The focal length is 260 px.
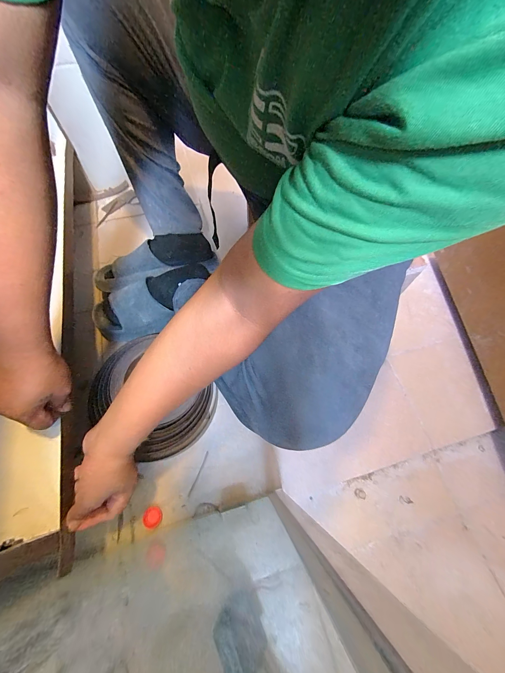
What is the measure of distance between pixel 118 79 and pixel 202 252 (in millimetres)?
301

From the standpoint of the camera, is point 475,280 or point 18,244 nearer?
point 18,244

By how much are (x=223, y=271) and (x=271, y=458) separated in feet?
1.217

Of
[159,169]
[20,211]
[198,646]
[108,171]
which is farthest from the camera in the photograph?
[108,171]

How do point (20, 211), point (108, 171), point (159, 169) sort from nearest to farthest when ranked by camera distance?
point (20, 211) < point (159, 169) < point (108, 171)

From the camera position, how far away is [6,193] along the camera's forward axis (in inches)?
8.57

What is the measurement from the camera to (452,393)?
550 mm

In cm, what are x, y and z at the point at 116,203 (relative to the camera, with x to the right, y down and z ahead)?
(-40.9, -39.9, 76.7)

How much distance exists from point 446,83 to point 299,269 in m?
0.111

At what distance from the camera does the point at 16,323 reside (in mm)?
268

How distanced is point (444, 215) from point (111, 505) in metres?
0.459

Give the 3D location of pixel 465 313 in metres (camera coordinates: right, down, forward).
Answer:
(0.466, -0.050, 0.560)

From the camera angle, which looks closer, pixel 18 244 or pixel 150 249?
pixel 18 244

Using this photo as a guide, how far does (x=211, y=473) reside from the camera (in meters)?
0.473

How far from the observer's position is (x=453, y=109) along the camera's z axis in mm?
90

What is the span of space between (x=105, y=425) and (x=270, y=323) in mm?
245

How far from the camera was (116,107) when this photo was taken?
0.442 metres

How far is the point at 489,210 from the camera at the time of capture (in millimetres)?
124

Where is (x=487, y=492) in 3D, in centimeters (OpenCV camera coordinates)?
(44.2, 29.3, 48.2)

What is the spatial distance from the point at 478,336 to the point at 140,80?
0.797 m

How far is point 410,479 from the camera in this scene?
489mm

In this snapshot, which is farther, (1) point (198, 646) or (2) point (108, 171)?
(2) point (108, 171)

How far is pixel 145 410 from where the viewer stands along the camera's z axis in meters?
0.288
